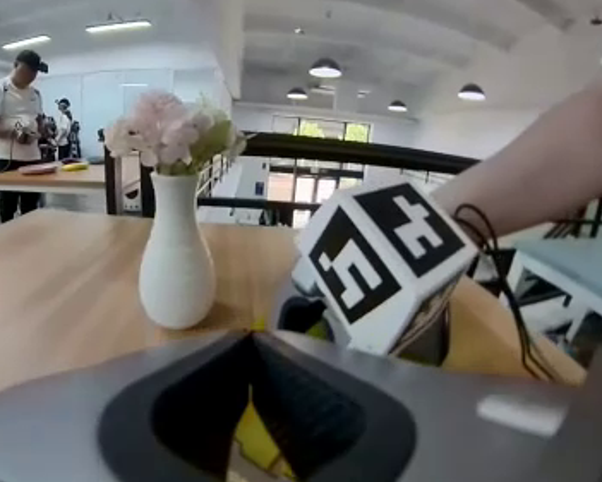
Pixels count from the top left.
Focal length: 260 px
1. When you look at this picture and think about how far things are from the camera, which would you say is nearer, the surface at (x=276, y=84) or the surface at (x=297, y=43)? Answer in a sentence.
That would be the surface at (x=297, y=43).
2. What is the depth value of the surface at (x=335, y=203)? Tell me briefly.
Around 0.15 meters.
3. Could you tell me how far apart the surface at (x=276, y=84) and the surface at (x=433, y=59) really are? Tell me briefly.
Around 3.82 meters.
4. What's the straight distance from the surface at (x=297, y=43) over to the surface at (x=189, y=150)? Tell me briefly.
roughly 6.21 meters
